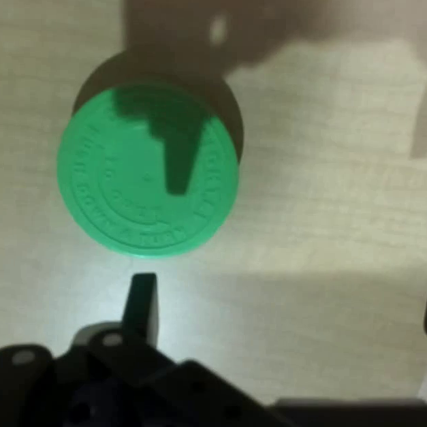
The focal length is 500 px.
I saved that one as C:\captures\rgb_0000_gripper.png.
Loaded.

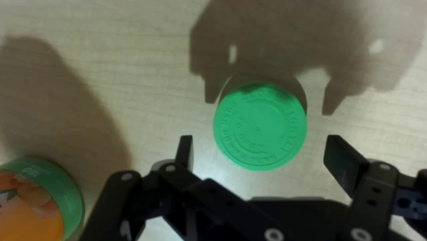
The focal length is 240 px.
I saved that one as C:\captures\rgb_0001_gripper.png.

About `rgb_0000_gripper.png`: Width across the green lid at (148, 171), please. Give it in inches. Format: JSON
{"result_in": 2.7}
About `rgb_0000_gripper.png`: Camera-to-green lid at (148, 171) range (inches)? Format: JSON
{"result_in": 7.7}
